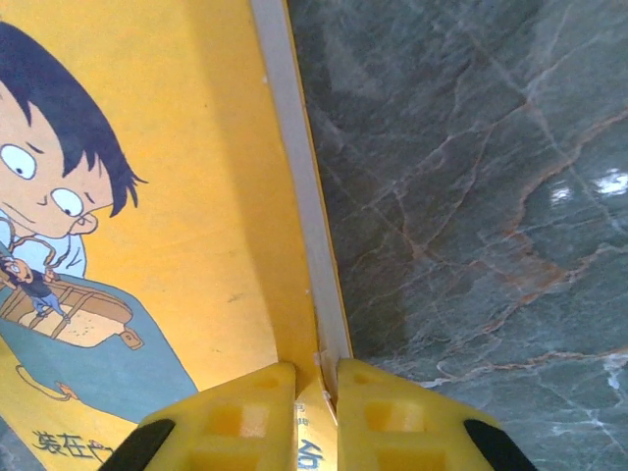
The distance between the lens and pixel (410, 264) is 82 mm.
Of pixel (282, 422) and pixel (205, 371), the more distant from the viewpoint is pixel (205, 371).
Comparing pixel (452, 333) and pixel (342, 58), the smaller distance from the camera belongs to pixel (342, 58).
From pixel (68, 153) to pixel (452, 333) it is 91 mm.
